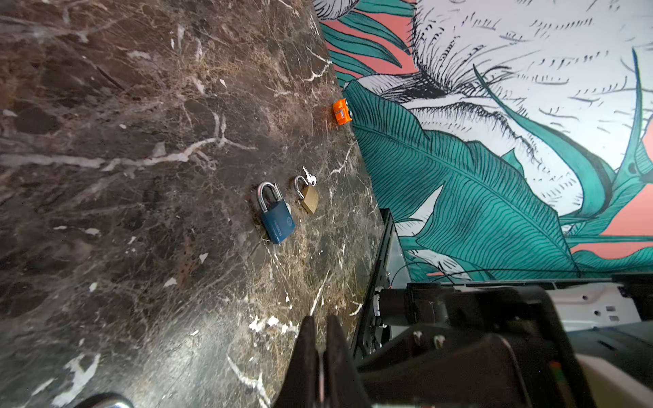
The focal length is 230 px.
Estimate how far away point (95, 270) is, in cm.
13.0
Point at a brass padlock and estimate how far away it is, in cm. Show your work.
Pixel: (309, 197)
Edge pixels: (300, 175), (314, 213)
Apparent size = √((314 − 300)² + (213 − 175)²) = 40 px
Real size ≈ 5.3 cm
Distance = focal length × real size ÷ apparent size = 230 × 5.3 ÷ 40 = 30.5 cm
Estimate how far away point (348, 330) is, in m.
0.36
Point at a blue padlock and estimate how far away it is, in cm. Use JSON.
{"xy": [275, 217], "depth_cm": 24.5}
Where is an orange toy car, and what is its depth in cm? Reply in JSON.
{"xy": [341, 108], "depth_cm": 46.2}
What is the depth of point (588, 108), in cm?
45.1
